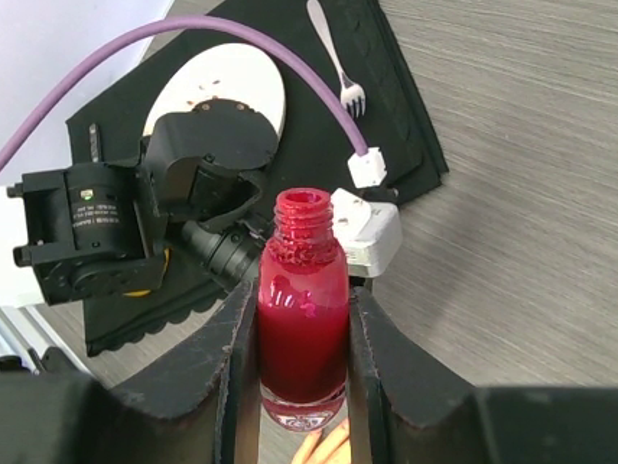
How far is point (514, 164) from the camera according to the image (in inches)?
18.85

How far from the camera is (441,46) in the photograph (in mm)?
545

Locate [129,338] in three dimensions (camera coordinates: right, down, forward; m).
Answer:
(-0.206, 0.123, 0.653)

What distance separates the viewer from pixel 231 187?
13.13 inches

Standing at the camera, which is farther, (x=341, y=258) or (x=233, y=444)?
(x=341, y=258)

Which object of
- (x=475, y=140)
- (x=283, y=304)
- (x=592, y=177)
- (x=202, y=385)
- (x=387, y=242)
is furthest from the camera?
(x=475, y=140)

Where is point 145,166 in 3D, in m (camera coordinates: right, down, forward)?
(-0.101, -0.040, 0.349)

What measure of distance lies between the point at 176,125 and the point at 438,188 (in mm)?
269

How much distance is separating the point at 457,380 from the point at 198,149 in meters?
0.255

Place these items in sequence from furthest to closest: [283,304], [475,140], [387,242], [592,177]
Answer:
[475,140] → [592,177] → [387,242] → [283,304]

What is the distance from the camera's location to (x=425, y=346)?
479 millimetres

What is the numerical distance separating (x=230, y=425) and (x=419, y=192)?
0.445 meters

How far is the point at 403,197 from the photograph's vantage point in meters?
0.516

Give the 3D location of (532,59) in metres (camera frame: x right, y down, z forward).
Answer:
(0.198, -0.152, 0.494)

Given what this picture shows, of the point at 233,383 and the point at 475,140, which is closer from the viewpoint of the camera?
the point at 233,383

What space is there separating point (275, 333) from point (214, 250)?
26.5 centimetres

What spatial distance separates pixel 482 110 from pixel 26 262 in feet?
1.272

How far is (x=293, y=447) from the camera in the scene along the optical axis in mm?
515

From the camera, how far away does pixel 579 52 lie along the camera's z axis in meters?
0.474

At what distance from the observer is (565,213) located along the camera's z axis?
1.467 ft

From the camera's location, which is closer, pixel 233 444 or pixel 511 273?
pixel 233 444

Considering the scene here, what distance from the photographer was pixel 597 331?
0.415m

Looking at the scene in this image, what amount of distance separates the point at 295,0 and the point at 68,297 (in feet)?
1.457
